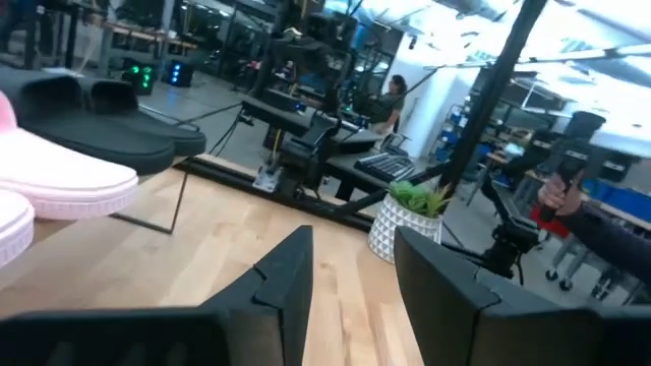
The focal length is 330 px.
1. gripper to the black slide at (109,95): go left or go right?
Left
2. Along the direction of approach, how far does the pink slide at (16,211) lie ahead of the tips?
Approximately 2.5 inches
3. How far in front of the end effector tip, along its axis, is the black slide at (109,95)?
Approximately 12.9 inches
